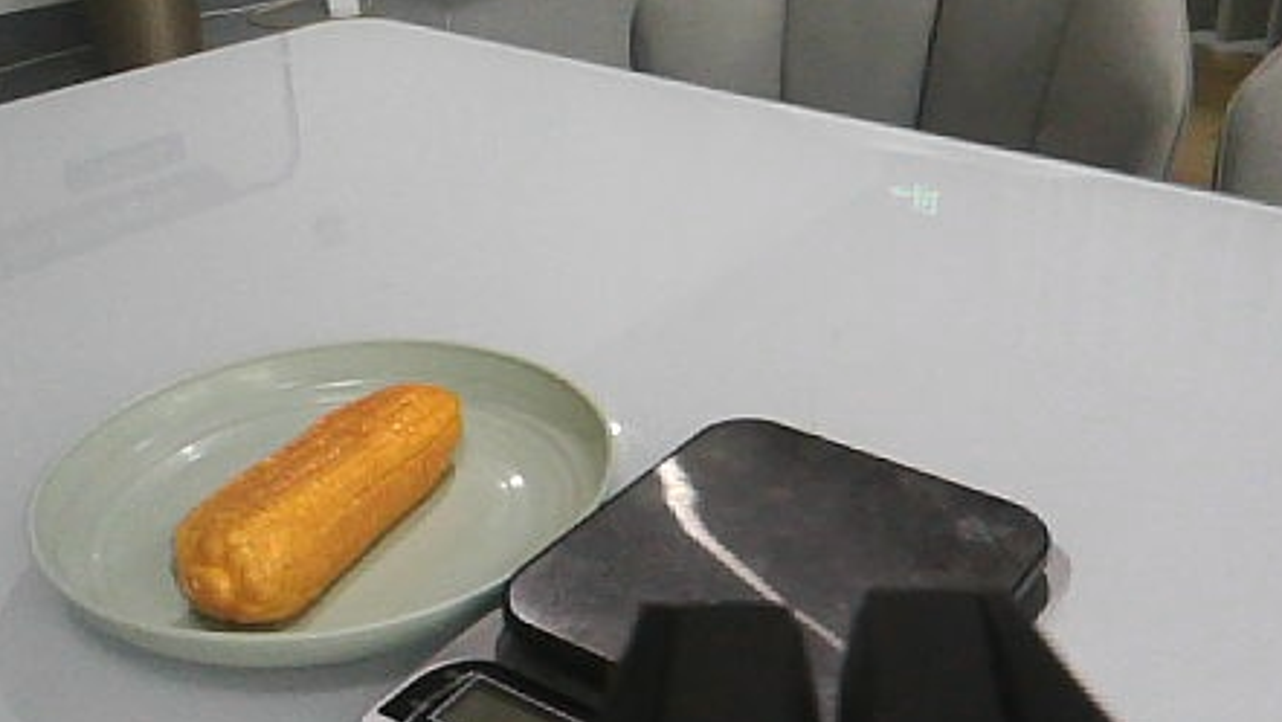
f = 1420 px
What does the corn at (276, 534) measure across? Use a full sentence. To fit around the corn at (276, 534), the fingers should spread 44 millimeters.
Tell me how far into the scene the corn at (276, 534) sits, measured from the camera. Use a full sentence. The estimated depth of the corn at (276, 534) from the camera is 452 millimeters.
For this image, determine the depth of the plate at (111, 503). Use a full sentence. The range from the camera to the plate at (111, 503) is 517 millimeters.
